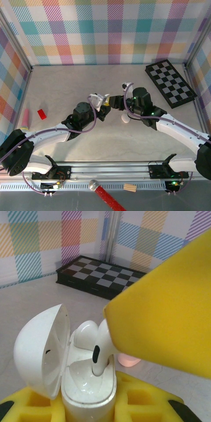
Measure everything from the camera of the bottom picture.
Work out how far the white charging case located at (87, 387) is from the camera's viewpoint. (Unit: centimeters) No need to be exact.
That's 6 centimeters.

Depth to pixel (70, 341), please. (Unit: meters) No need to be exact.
It's about 0.08 meters away.

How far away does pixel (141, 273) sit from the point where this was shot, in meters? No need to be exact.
The camera is 0.62 meters from pixel (141, 273).

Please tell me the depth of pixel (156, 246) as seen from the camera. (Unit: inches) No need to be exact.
It's 26 inches away.

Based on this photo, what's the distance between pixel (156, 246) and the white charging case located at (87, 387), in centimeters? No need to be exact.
That's roughly 70 centimeters.

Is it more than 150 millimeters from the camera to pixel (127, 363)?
Yes.

